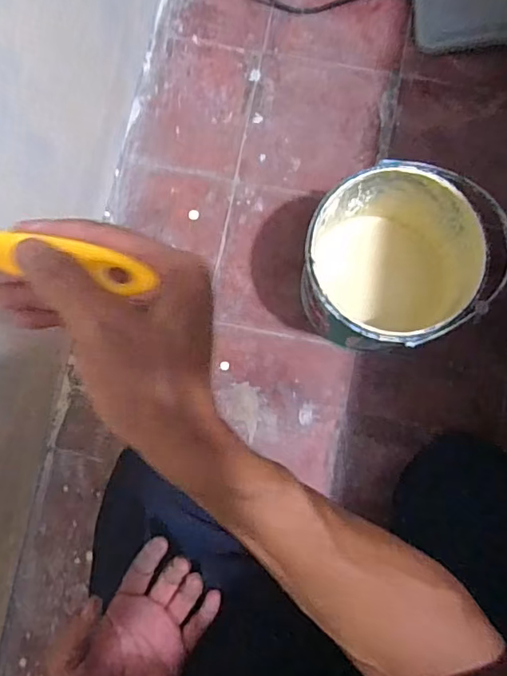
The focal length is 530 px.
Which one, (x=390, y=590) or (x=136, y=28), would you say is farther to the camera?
(x=136, y=28)

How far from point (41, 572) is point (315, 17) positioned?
2.734 ft

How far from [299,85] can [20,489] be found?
0.644 m

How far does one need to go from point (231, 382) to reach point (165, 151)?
335 mm

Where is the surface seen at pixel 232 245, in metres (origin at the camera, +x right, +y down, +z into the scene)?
(-0.027, -0.128, 0.725)

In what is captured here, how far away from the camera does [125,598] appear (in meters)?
0.464

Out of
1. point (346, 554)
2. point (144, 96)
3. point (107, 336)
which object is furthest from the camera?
point (144, 96)

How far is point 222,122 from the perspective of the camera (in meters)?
0.741

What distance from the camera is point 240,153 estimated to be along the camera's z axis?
2.417ft

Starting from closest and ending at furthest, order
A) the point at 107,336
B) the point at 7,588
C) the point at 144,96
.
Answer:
the point at 107,336
the point at 7,588
the point at 144,96

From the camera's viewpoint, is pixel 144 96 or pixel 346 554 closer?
pixel 346 554

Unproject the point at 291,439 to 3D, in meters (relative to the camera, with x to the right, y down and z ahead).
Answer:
(0.051, 0.129, 0.696)

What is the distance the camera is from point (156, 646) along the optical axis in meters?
0.453

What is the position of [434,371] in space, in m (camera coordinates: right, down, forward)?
(0.237, 0.043, 0.692)

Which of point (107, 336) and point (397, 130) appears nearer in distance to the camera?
point (107, 336)

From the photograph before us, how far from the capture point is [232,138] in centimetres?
73.9

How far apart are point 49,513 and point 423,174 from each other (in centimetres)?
60.7

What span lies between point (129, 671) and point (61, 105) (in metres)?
0.540

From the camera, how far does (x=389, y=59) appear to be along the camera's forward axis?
740mm

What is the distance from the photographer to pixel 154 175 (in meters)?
0.736

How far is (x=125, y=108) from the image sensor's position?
738 millimetres

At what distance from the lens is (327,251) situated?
72.0 cm

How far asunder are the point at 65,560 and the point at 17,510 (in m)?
0.094
